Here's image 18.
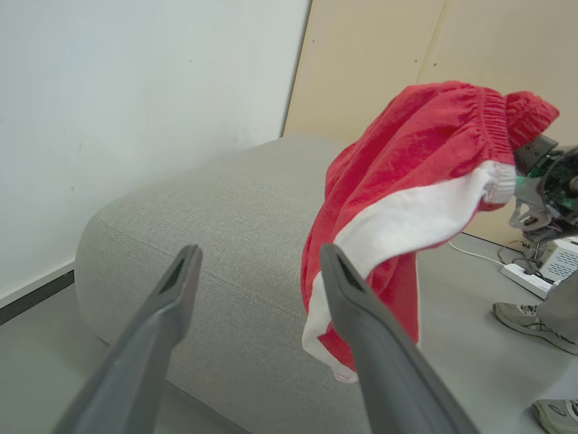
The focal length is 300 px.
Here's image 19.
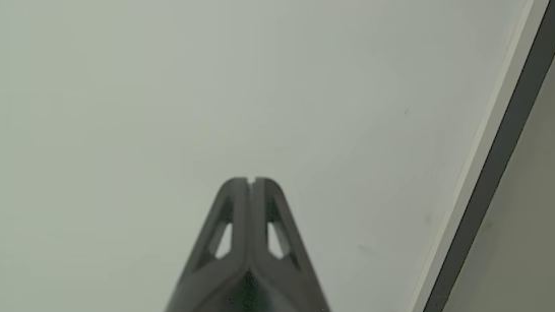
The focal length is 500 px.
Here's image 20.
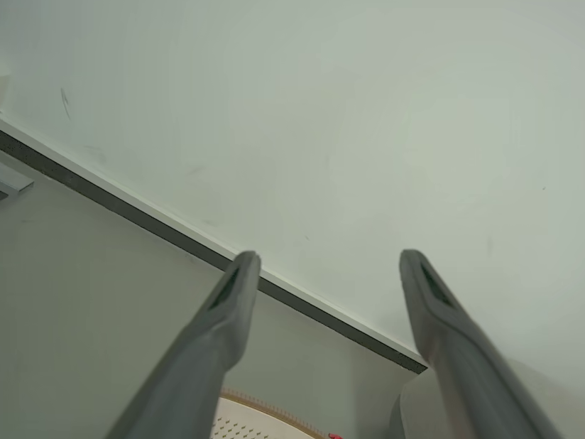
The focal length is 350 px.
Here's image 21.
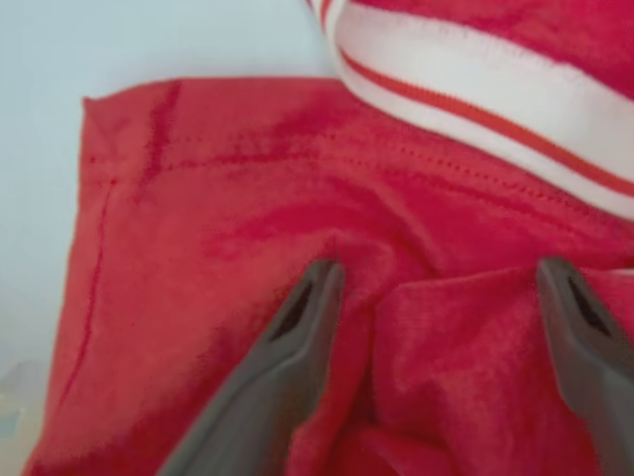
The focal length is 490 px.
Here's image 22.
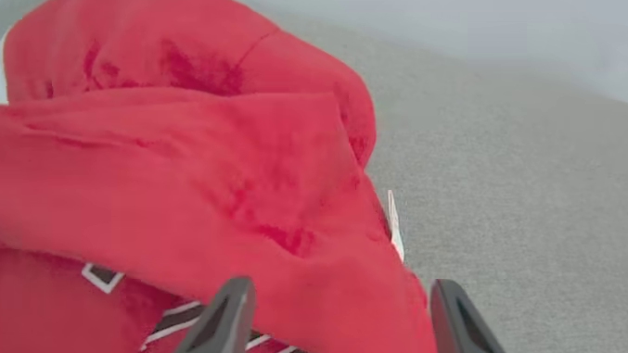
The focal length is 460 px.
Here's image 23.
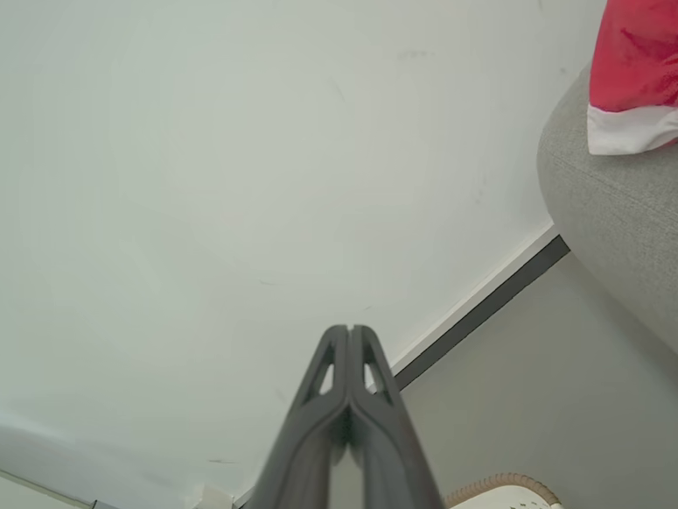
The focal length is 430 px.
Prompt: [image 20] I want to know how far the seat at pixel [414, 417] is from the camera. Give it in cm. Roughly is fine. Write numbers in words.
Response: sixty-three centimetres

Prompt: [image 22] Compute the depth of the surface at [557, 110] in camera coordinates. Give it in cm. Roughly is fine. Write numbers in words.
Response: forty-five centimetres

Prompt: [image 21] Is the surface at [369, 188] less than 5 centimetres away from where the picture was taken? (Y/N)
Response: N

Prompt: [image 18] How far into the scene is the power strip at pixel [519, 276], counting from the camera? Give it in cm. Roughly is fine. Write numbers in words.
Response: one hundred twenty-four centimetres

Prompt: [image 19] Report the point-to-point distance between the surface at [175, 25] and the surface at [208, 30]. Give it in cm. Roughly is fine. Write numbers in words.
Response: four centimetres

